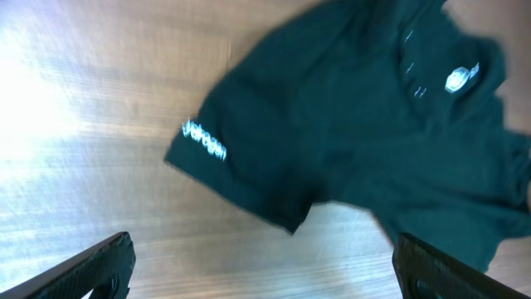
TCP to the T-shirt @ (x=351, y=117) along tool axis (mm):
229
the T-shirt offset from gripper (L/R) (mm; positive means right):
100
